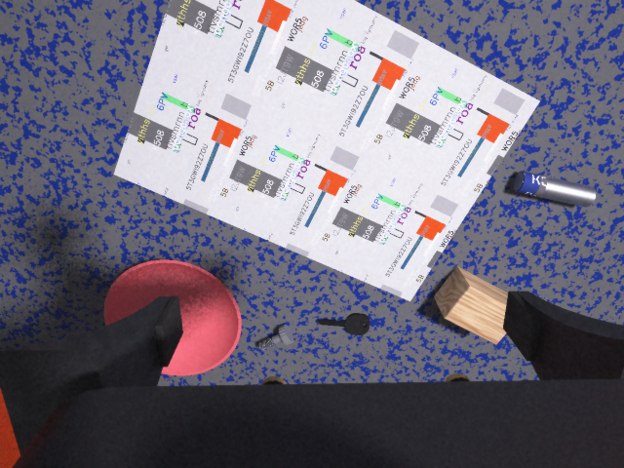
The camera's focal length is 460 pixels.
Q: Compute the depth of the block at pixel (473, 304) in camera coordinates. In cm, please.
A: 41.0 centimetres
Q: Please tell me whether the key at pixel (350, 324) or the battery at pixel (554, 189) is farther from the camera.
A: the key
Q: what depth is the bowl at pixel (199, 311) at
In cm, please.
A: 45.3 centimetres
